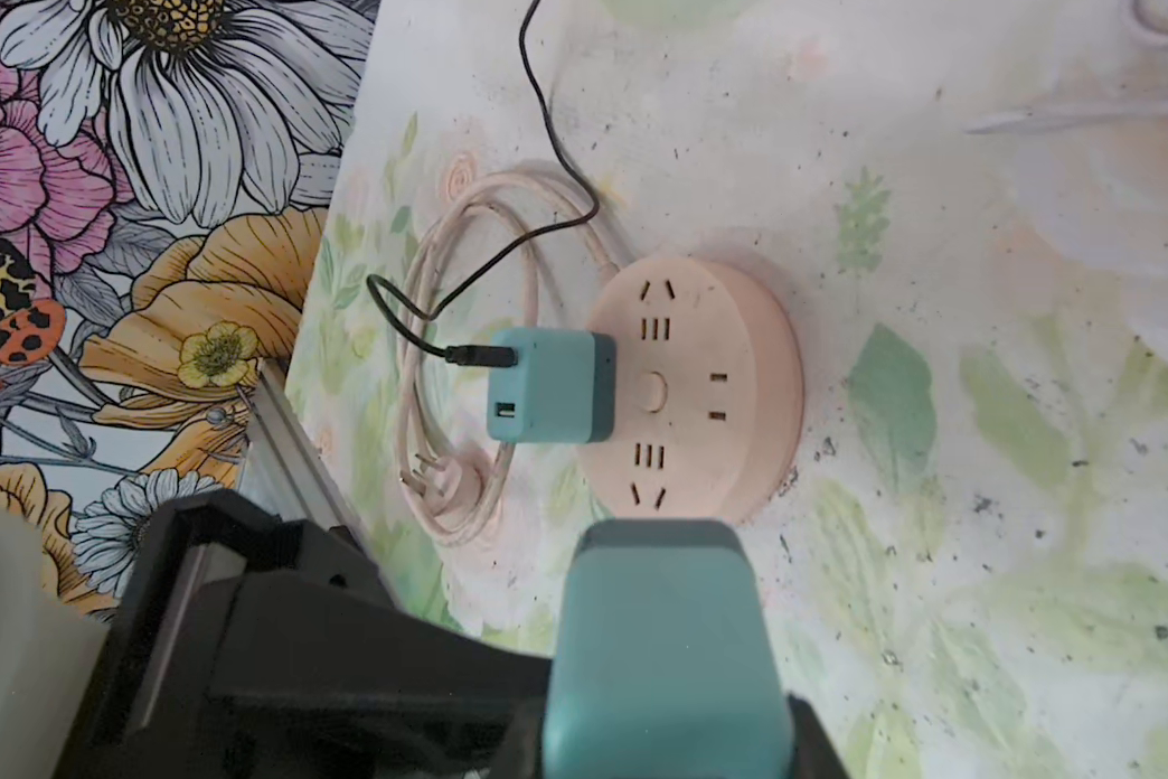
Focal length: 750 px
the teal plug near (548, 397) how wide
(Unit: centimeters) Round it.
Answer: 5 cm
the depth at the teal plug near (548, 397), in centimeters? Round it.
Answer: 28 cm
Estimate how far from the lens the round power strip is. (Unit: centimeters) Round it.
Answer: 27 cm
